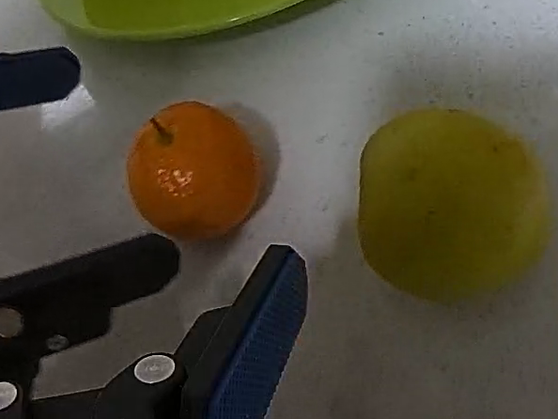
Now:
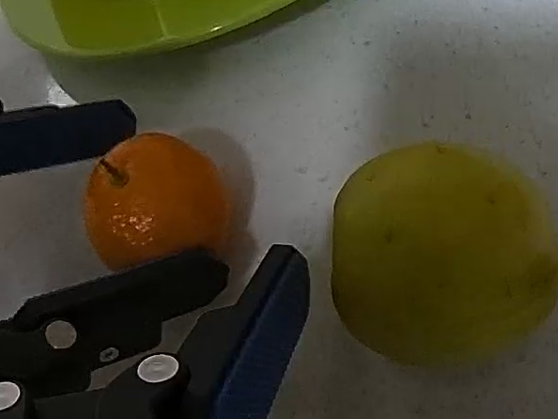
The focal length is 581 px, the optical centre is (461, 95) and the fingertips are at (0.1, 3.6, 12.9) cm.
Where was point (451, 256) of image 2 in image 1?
[465, 191]
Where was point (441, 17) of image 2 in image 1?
[446, 12]
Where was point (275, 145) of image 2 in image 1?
[298, 117]
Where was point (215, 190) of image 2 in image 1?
[247, 153]
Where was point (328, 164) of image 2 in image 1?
[347, 133]
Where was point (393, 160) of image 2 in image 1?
[412, 117]
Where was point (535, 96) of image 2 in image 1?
[530, 80]
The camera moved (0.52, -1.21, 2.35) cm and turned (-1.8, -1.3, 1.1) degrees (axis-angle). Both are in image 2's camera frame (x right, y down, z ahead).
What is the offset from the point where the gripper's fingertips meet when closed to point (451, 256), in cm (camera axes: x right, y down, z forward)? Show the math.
Match in image 1: (465, 191)
Lens distortion: small
Without the rotation = (465, 191) rotated by (1.8, 1.3, -1.1) degrees = (480, 172)
Disparity in y = 172 - 256 = -84 px
Pixels from centre = 172 - 95 = 77 px
Depth = (focal length * move down - pixels from centre * move ahead) / disparity = (581 * (-1.21) - 77 * 2.35) / (-84) = (-703.01 - 180.95) / (-84) = -883.96 / (-84) = 10.5 cm
Right of the camera = (x - centre x) * depth / focal length = (451 - 461) * 10.5 / 581 = -0.2 cm
Down from the camera = (y - centre y) * depth / focal length = (256 - 95) * 10.5 / 581 = 2.9 cm
From the fingertips = (right, down, depth) - fingertips = (-0.2, 2.9, 10.5) - (0.1, 3.6, 12.9) = (-0.3, -0.7, -2.4) cm
Between the fingers? maybe
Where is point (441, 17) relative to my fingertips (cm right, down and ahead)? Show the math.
Match in image 1: (446, 12)
Lens distortion: small
Without the rotation = (446, 12) rotated by (1.8, 1.3, -1.1) degrees = (457, -7)
Disparity in y = -7 - 17 = -24 px
Pixels from centre = -7 - 95 = -102 px
Depth = (focal length * move down - pixels from centre * move ahead) / disparity = (581 * (-1.21) - (-102) * 2.35) / (-24) = (-703.01 - (-239.7)) / (-24) = -463.31 / (-24) = 19.3 cm
Right of the camera = (x - centre x) * depth / focal length = (441 - 461) * 19.3 / 581 = -0.7 cm
Down from the camera = (y - centre y) * depth / focal length = (17 - 95) * 19.3 / 581 = -2.6 cm
From the fingertips = (right, down, depth) - fingertips = (-0.7, -2.6, 19.3) - (0.1, 3.6, 12.9) = (-0.8, -6.2, 6.4) cm
Between the fingers? no
